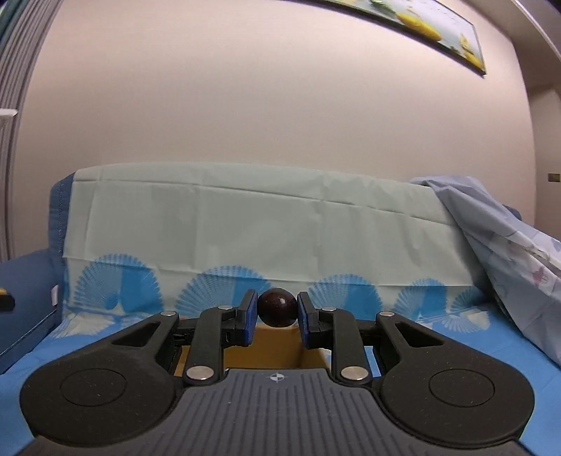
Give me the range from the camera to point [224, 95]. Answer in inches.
Its depth is about 30.4 in.
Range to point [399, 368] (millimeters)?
About 55 mm.
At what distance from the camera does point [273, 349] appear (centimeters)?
About 44.3 cm.
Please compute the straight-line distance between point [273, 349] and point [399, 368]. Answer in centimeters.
Somewhere around 42.5 cm.
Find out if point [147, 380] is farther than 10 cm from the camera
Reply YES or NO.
NO.
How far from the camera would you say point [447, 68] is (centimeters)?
91.1 cm or so.
